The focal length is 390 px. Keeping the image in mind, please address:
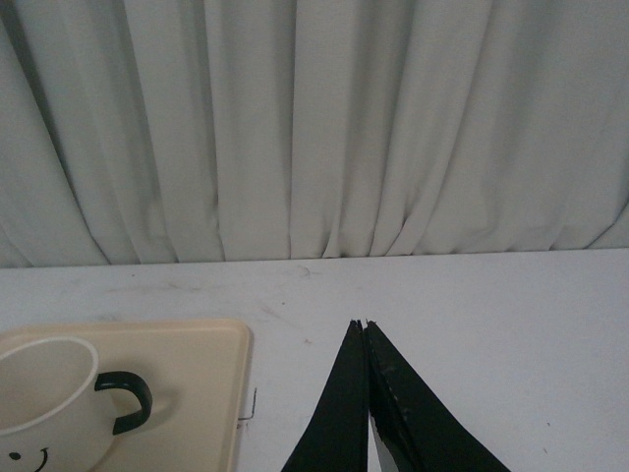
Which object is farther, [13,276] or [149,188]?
[13,276]

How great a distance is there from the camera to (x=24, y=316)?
500mm

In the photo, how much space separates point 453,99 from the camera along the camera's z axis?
1.485ft

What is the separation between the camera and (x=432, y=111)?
0.46 meters

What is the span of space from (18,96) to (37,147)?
0.193 feet

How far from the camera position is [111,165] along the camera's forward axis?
0.48 meters

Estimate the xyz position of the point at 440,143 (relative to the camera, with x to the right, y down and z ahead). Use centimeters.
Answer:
(15.6, -12.1, 48.3)

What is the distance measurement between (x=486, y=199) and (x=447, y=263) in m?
0.11

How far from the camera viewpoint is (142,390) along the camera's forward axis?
1.056 ft

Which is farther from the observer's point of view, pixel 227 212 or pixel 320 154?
pixel 227 212

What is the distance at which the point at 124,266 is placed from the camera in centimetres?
59.5

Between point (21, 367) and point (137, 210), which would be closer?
point (21, 367)

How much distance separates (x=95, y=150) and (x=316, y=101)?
0.28 meters

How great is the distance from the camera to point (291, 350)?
0.45 m

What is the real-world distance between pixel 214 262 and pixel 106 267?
163 millimetres

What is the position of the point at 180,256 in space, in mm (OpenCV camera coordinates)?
(-202, 23, 588)

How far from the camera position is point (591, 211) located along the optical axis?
1.905ft

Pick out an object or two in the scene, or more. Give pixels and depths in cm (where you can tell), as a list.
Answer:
- plate (211, 384): 40.4 cm
- mug (44, 403)
